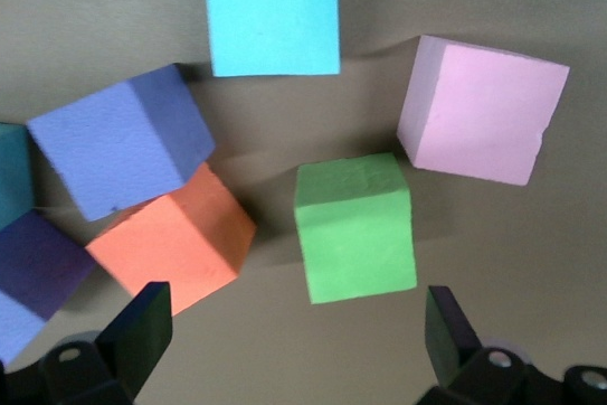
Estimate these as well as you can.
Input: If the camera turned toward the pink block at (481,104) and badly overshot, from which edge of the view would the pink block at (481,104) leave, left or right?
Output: left
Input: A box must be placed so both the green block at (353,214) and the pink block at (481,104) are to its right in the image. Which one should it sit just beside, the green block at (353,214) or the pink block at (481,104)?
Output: the green block
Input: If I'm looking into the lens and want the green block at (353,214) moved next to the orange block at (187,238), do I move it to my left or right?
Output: right
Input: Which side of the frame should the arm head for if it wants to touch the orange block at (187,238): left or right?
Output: left
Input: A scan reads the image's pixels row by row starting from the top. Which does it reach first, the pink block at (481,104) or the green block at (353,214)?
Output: the pink block
